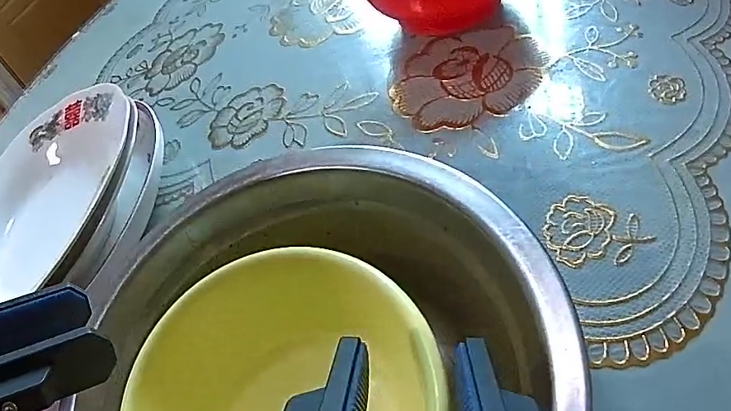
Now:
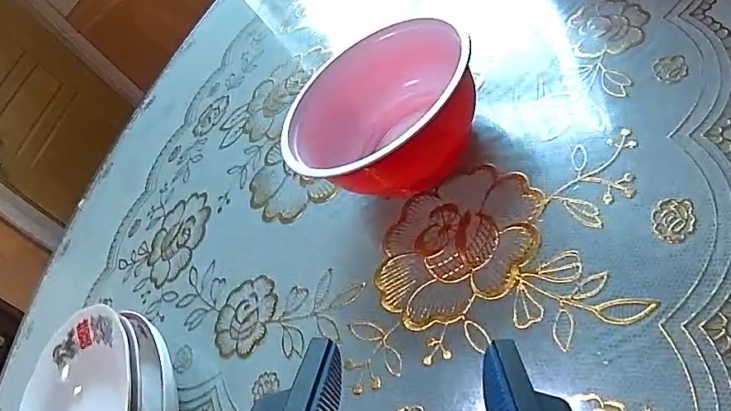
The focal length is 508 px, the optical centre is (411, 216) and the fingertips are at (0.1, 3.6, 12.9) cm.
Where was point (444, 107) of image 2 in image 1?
out of view
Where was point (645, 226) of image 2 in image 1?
[643, 88]
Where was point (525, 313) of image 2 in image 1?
[529, 128]
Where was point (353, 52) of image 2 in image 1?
out of view
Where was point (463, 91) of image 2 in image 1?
out of view
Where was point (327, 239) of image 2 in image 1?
[345, 62]
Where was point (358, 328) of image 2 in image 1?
[365, 126]
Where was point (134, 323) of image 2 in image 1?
[135, 104]
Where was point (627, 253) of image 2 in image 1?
[625, 102]
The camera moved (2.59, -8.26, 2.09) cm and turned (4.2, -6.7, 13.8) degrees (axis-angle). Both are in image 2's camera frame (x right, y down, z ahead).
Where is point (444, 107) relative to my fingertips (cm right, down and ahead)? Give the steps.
In image 1: out of view, so can't triangulate
Depth by eye ~ 22.6 cm
Right of the camera = (x - centre x) * depth / focal length = (444 - 411) * 22.6 / 508 = 1.5 cm
Down from the camera = (y - centre y) * depth / focal length = (107 - 216) * 22.6 / 508 = -4.8 cm
From the fingertips = (right, down, depth) - fingertips = (1.5, -4.8, 22.6) - (0.1, 3.6, 12.9) = (1.4, -8.4, 9.7) cm
Between the fingers? no
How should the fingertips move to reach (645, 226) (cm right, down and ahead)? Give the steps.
In image 1: (643, 88)
Lens distortion: too large to triangulate
Depth by eye ~ 20.4 cm
Right of the camera ~ 10.2 cm
Down from the camera ~ 0.4 cm
From the fingertips = (right, down, depth) - fingertips = (10.2, 0.4, 20.4) - (0.1, 3.6, 12.9) = (10.1, -3.2, 7.5) cm
Between the fingers? no
